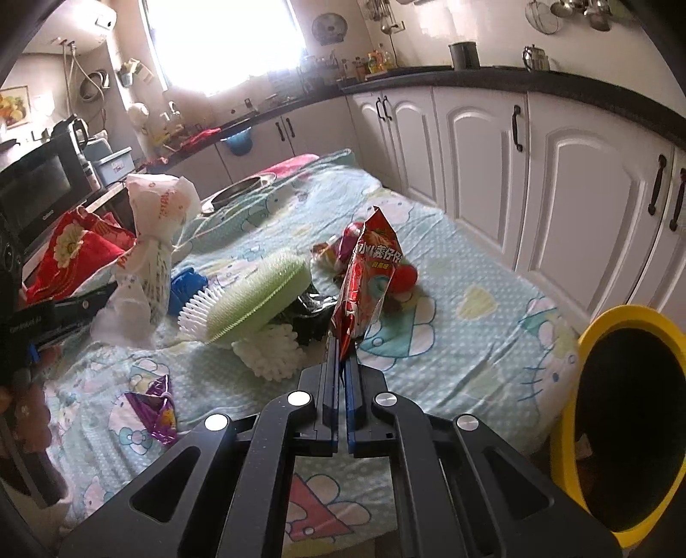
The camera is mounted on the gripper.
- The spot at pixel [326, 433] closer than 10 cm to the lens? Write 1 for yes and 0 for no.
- 1
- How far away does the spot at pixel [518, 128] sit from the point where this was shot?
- 47.3 cm
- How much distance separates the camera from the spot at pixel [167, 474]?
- 4.3 cm
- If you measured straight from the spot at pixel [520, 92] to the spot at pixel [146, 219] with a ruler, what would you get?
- 75.7 cm
